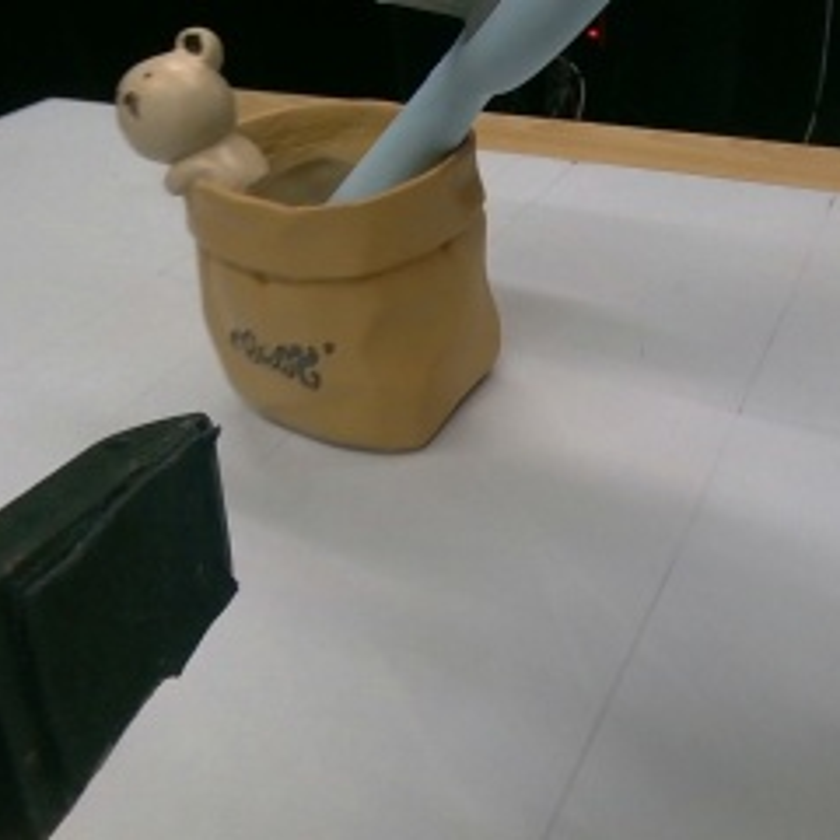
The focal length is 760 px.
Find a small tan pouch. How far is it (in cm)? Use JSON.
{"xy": [351, 320], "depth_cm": 18.7}
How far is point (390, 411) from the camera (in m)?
0.206
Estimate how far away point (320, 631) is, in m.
0.174
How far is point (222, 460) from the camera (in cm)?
22.4
